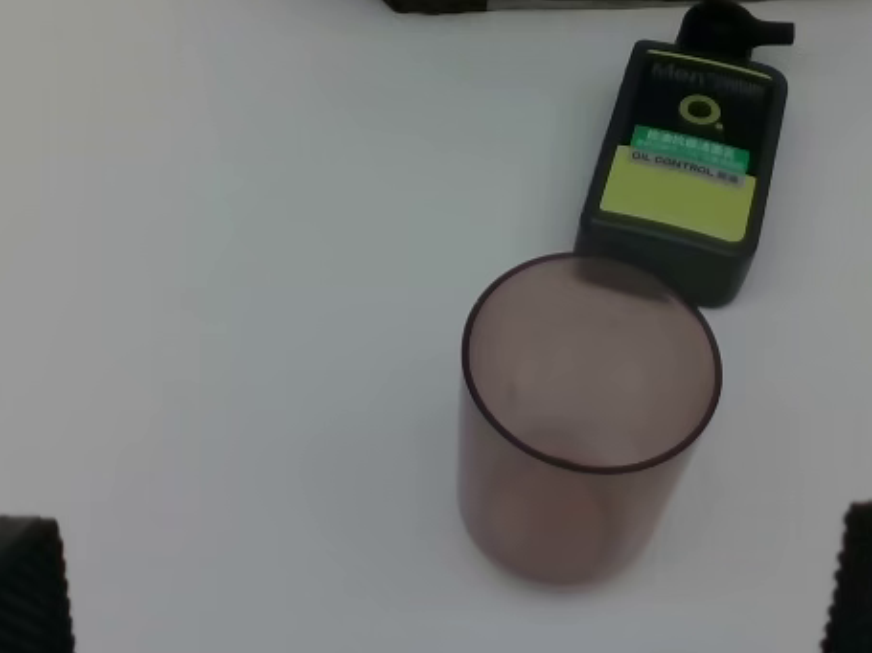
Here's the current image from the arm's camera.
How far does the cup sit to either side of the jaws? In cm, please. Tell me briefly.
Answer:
5.3 centimeters to the right, more or less.
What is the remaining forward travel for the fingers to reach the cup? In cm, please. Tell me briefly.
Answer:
Close to 21.9 centimeters.
